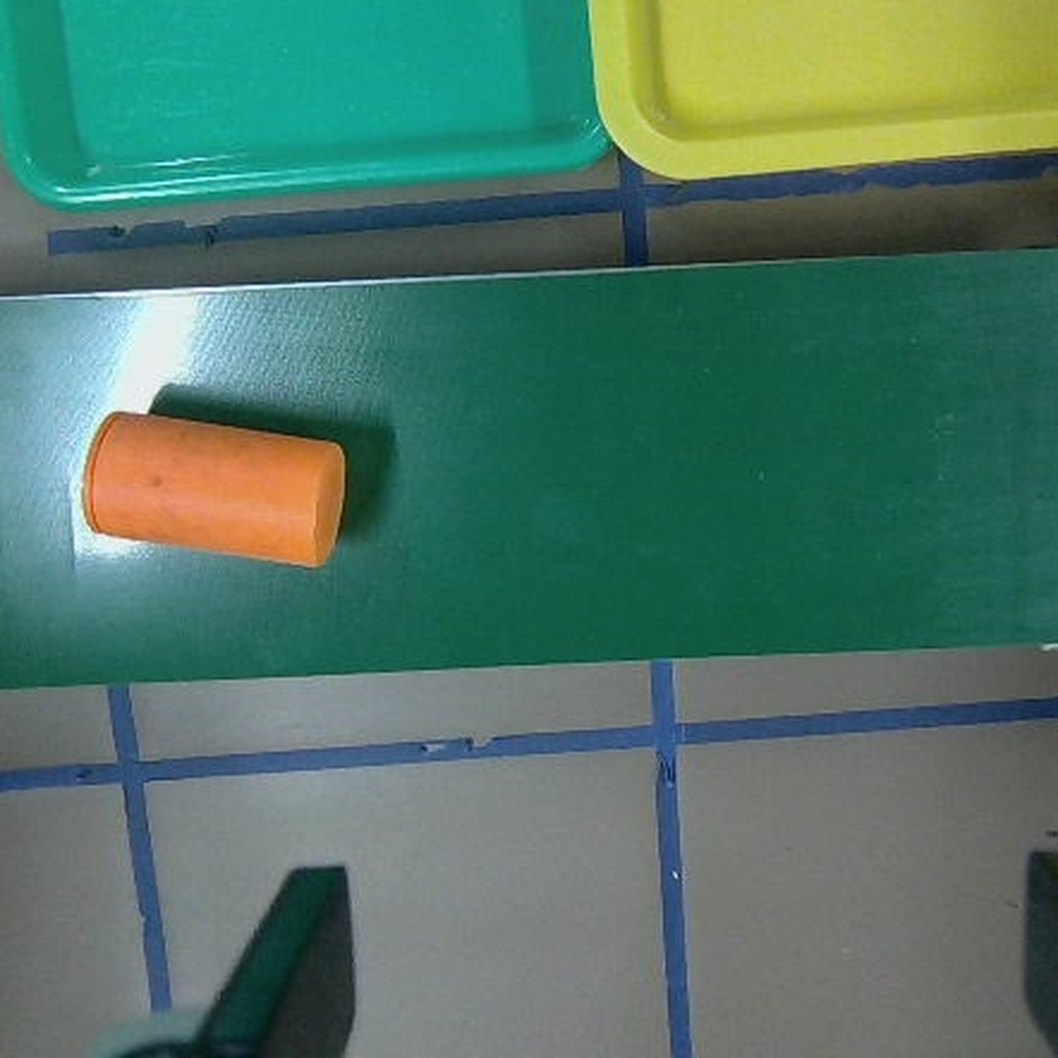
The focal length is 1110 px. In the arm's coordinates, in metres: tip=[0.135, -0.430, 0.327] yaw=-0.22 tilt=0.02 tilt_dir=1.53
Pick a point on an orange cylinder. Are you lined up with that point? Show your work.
Orange cylinder: at (166, 482)
Going straight down, the gripper lands at: (635, 574)
Error right in the picture ~ -0.165 m
Error up in the picture ~ 0.041 m
Picture right, in the arm's axes = (cos(yaw), sin(yaw)) = (cos(-0.22), sin(-0.22)) = (0.976, -0.218)
Picture up, in the arm's axes = (-sin(yaw), cos(yaw)) = (0.218, 0.976)
Move = error right * picture right + error up * picture up = -0.165 * (0.976, -0.218) + 0.041 * (0.218, 0.976) = (-0.152, 0.076) m
New position = tip + move = (0.135, -0.430) + (-0.152, 0.076) = (-0.017, -0.354) m
Distance to move = sqrt((-0.152)**2 + 0.076**2) = 0.170 m
Lined up (within 0.02 m)? 0.170 >= 0.02, so no
